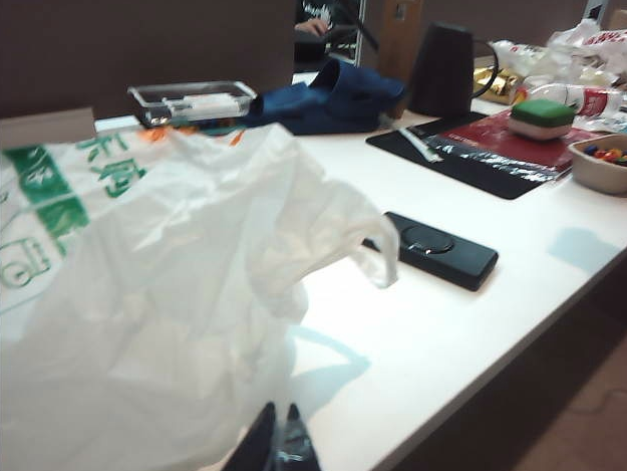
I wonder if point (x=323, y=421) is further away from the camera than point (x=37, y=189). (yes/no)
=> Yes
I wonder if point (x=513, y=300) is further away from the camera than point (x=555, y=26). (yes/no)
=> No
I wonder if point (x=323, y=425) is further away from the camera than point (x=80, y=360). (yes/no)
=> Yes
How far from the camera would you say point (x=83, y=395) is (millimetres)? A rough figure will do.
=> 203
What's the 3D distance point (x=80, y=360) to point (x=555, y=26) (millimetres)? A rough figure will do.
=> 1838
